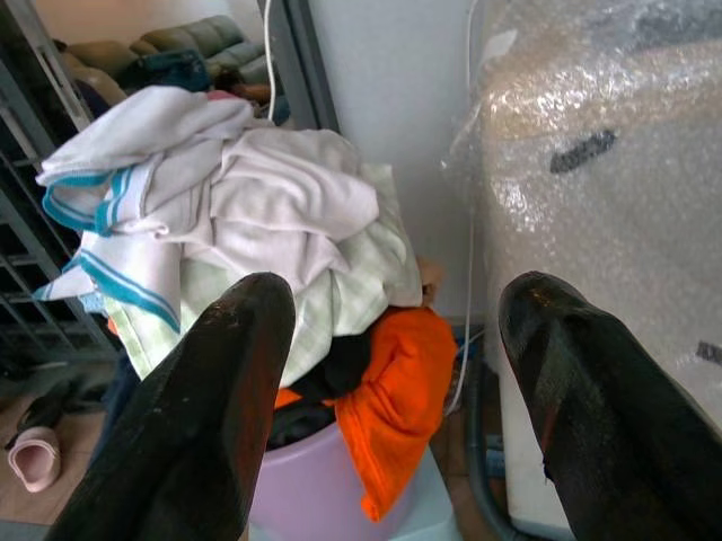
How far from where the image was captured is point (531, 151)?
40.9 centimetres

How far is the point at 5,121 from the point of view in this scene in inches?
42.49

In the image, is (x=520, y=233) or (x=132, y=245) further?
(x=520, y=233)

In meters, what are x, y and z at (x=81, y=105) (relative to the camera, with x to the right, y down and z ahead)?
(-0.718, -0.409, 1.144)

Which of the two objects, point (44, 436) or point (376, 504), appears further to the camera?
point (44, 436)

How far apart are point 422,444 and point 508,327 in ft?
1.334

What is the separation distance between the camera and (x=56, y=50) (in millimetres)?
1105

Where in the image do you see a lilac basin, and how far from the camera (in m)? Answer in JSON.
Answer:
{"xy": [306, 486], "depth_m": 0.466}

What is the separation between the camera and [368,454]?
0.430 meters

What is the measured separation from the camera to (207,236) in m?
0.352

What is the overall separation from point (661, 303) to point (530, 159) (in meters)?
0.183

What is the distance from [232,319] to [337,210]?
332 mm

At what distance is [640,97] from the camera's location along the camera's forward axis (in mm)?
365

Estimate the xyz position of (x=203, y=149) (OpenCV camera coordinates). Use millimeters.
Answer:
(-131, -95, 367)

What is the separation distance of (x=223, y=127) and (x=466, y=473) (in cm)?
83.4

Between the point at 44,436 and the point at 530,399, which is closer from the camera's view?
the point at 530,399

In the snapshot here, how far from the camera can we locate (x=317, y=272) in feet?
1.202

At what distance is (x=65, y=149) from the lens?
323 mm
